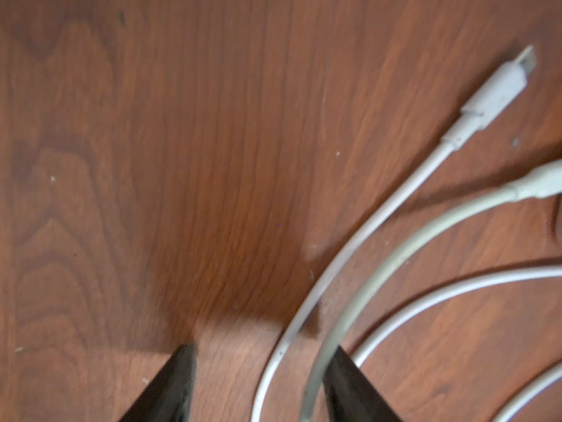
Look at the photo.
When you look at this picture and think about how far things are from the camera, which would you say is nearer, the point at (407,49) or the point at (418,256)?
The point at (407,49).
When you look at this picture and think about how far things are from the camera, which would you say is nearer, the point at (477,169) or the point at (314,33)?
The point at (314,33).
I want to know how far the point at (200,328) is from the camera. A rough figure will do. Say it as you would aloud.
Four inches.
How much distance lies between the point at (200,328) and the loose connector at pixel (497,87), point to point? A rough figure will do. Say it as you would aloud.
Five inches.
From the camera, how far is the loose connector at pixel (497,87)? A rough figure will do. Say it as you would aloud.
Three inches.
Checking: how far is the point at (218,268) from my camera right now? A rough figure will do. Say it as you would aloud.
Four inches.
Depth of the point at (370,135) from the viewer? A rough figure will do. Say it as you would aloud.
Three inches.
